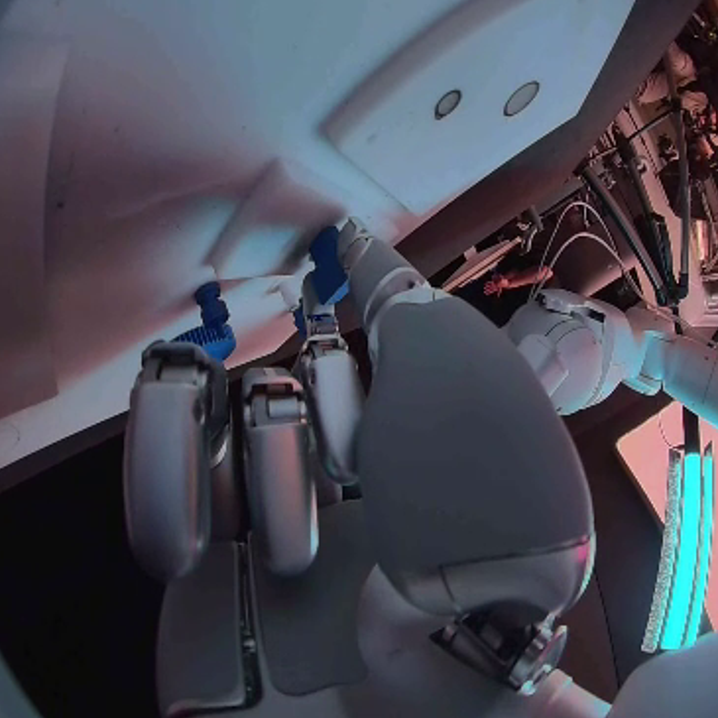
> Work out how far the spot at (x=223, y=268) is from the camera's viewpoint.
10.2 cm
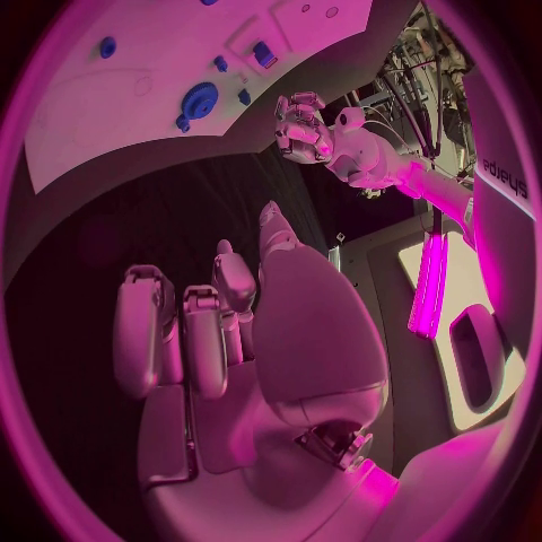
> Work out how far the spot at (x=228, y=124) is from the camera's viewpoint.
30.2 cm
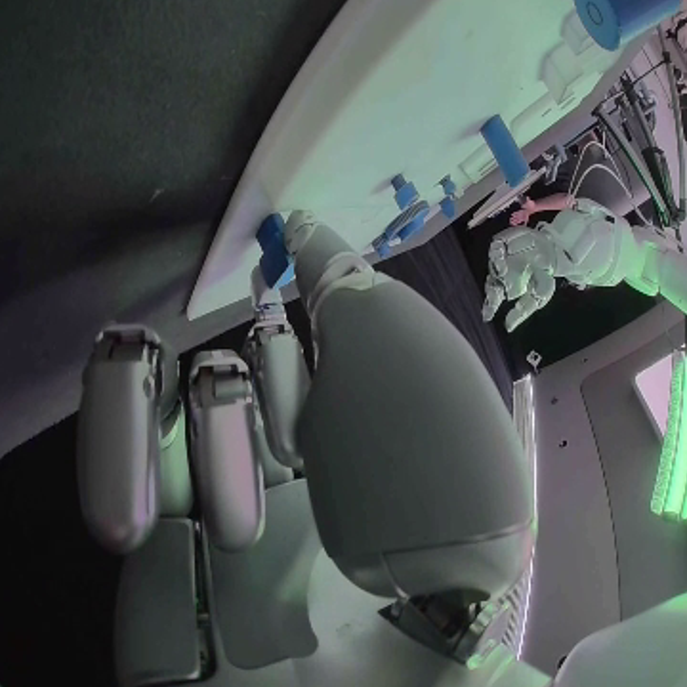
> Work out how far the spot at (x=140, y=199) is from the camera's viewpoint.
6.3 cm
